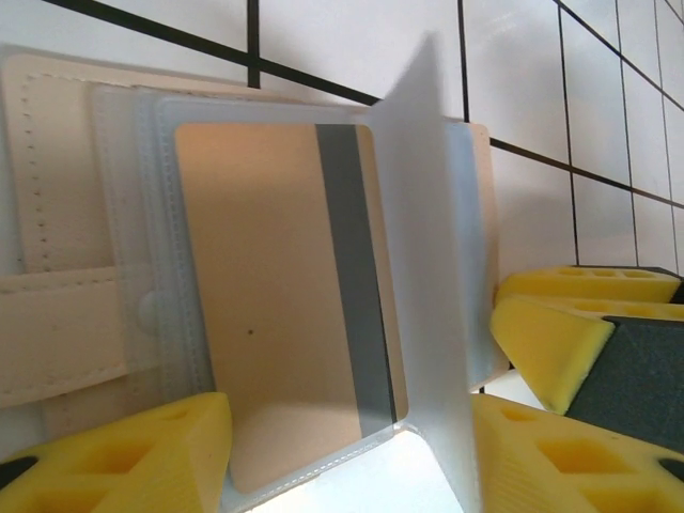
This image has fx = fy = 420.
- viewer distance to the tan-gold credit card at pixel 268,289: 104 mm
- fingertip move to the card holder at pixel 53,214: left: 60 mm, up: 43 mm and forward: 11 mm
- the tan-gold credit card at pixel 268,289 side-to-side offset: left: 19 mm
